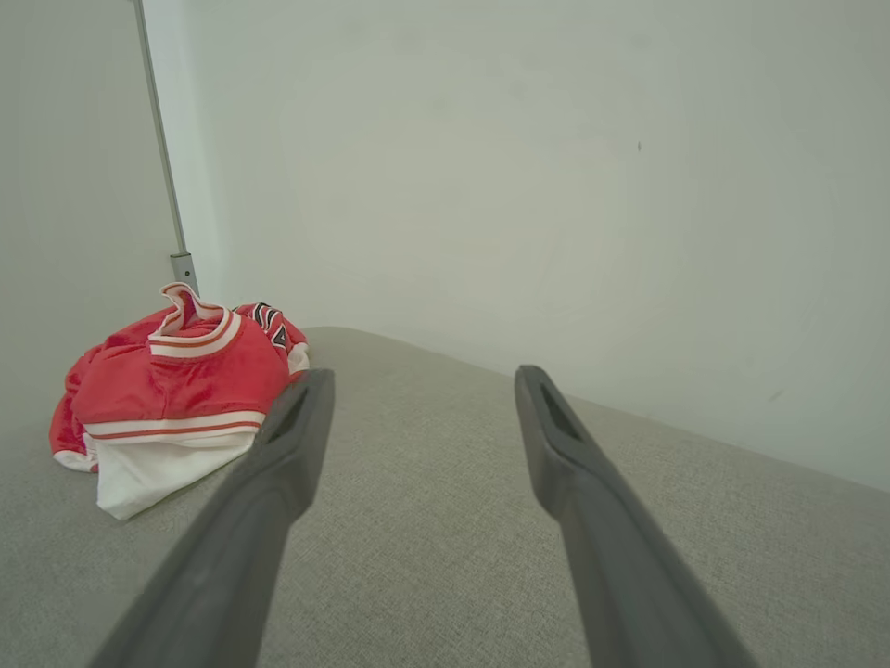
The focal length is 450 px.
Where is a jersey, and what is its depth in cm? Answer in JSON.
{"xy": [171, 381], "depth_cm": 34.8}
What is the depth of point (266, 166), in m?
0.903
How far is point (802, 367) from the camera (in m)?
0.466
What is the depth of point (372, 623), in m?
0.229
